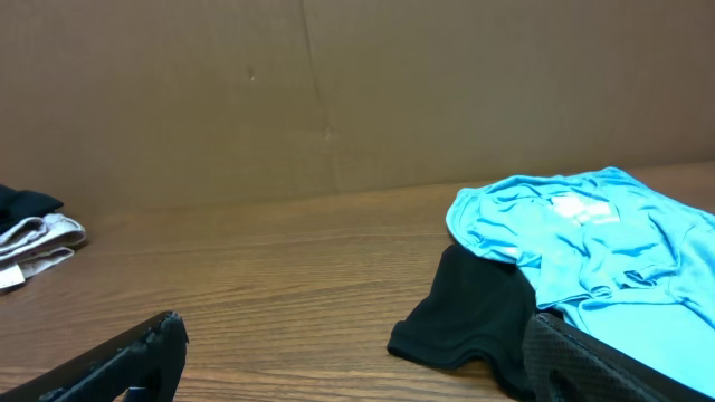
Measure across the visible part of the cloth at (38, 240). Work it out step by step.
True size: about 8.3 cm
Edge pixels: (28, 219), (51, 266)
Size in the image = sqrt((51 - 28)^2 + (266 - 219)^2) = 52 px
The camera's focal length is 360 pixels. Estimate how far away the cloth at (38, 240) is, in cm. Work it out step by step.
Depth = focal length * true size / size in the image = 360 * 8.3 / 52 = 57.5 cm
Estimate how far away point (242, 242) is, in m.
0.545
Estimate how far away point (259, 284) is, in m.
0.443
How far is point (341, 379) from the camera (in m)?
0.303
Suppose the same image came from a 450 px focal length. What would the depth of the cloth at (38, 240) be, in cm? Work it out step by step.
Depth = focal length * true size / size in the image = 450 * 8.3 / 52 = 71.8 cm
